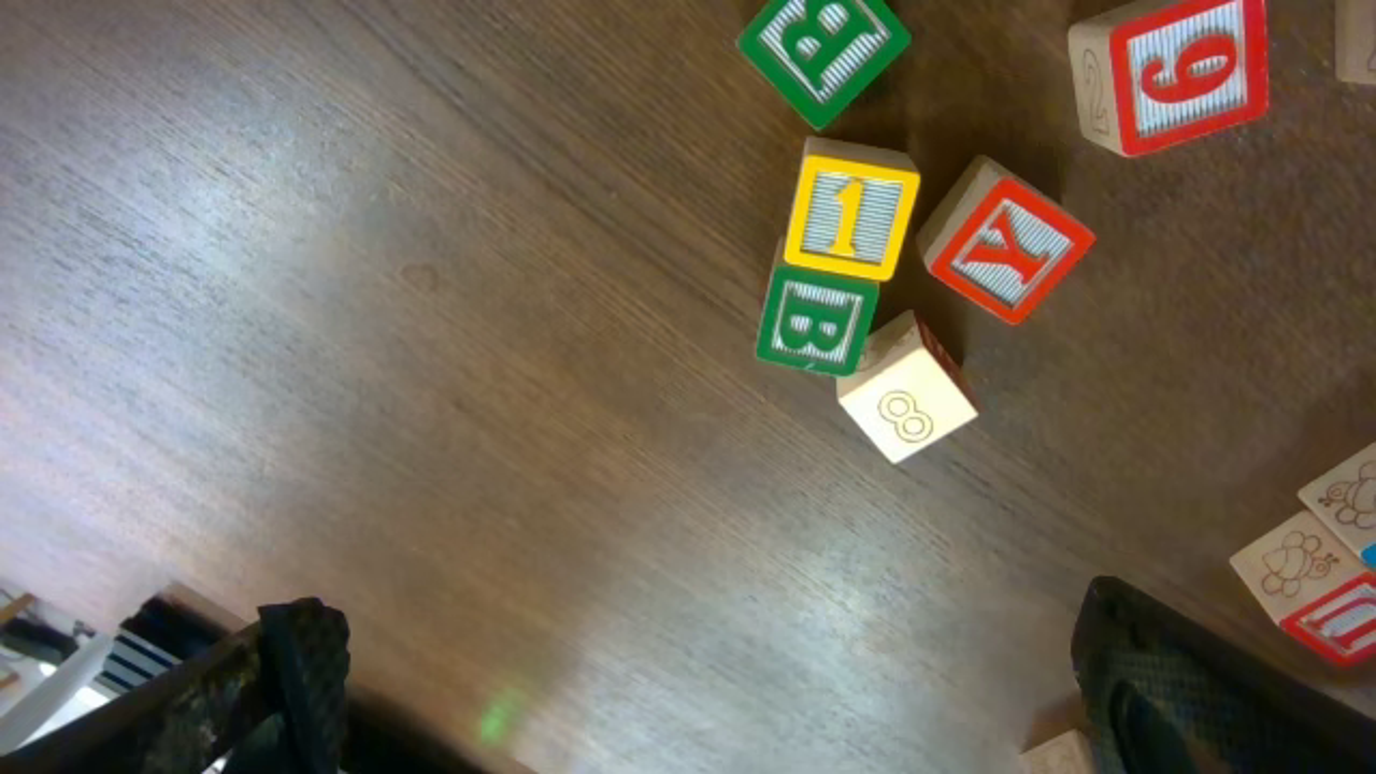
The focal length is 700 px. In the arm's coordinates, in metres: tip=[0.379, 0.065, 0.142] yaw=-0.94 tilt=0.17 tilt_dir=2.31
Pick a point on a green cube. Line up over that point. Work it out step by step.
Green cube: pixel (820, 44)
Spot straight below the gripper: (756, 314)
Gap right in the picture: about 0.012 m
Gap up in the picture: about 0.071 m
Picture right, in the arm's axes = (cos(yaw), sin(yaw)) = (cos(-0.94), sin(-0.94)) = (0.590, -0.808)
Picture up, in the arm's axes = (-sin(yaw), cos(yaw)) = (0.808, 0.590)
Move = gap right * picture right + gap up * picture up = 0.012 * (0.590, -0.808) + 0.071 * (0.808, 0.590) = (0.064, 0.032) m
Goal = tip + move = (0.379, 0.065) + (0.064, 0.032) = (0.443, 0.097) m
Length of the move = sqrt(0.064^2 + 0.032^2) = 0.072 m
Lined up before moving (within 0.02 m)? 0.072 >= 0.02, so no
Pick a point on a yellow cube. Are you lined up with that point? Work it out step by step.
Yellow cube: pixel (856, 181)
Spot straight below the gripper: (756, 314)
Gap right in the picture: about 0.024 m
Gap up in the picture: about 0.040 m
Picture right, in the arm's axes = (cos(yaw), sin(yaw)) = (cos(-0.94), sin(-0.94)) = (0.590, -0.808)
Picture up, in the arm's axes = (-sin(yaw), cos(yaw)) = (0.808, 0.590)
Move = gap right * picture right + gap up * picture up = 0.024 * (0.590, -0.808) + 0.040 * (0.808, 0.590) = (0.046, 0.004) m
Goal = tip + move = (0.379, 0.065) + (0.046, 0.004) = (0.425, 0.069) m
Length of the move = sqrt(0.046^2 + 0.004^2) = 0.046 m
Lined up (within 0.02 m)? 0.046 >= 0.02, so no
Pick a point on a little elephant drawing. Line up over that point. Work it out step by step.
Little elephant drawing: pixel (1344, 493)
Spot straight below the gripper: (756, 314)
Gap right in the picture: about 0.185 m
Gap up in the picture: about -0.051 m
Picture right, in the arm's axes = (cos(yaw), sin(yaw)) = (cos(-0.94), sin(-0.94)) = (0.590, -0.808)
Picture up, in the arm's axes = (-sin(yaw), cos(yaw)) = (0.808, 0.590)
Move = gap right * picture right + gap up * picture up = 0.185 * (0.590, -0.808) + (-0.051) * (0.808, 0.590) = (0.068, -0.180) m
Goal = tip + move = (0.379, 0.065) + (0.068, -0.180) = (0.447, -0.115) m
Length of the move = sqrt(0.068^2 + (-0.180)^2) = 0.192 m
Lined up before moving (within 0.02 m)? 0.192 >= 0.02, so no
